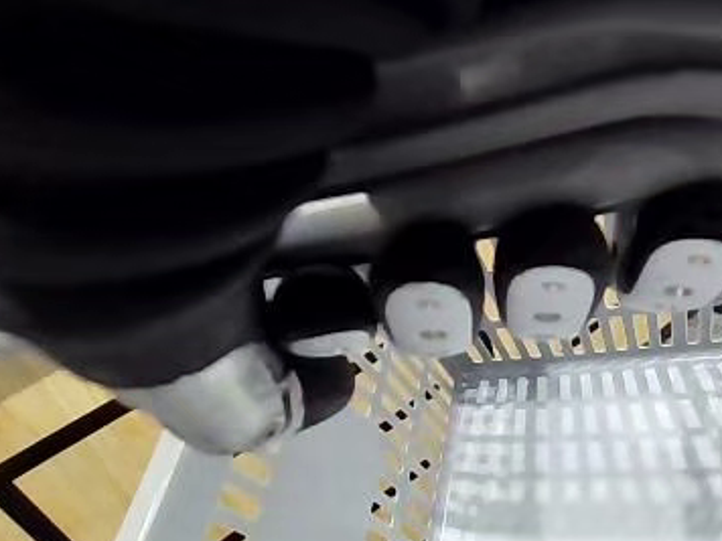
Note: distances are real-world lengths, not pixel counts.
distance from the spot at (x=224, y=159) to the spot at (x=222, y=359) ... 3.3 centimeters
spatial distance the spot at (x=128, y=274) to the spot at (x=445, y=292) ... 4.1 centimeters
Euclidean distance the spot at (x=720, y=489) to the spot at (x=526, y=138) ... 32.1 centimeters
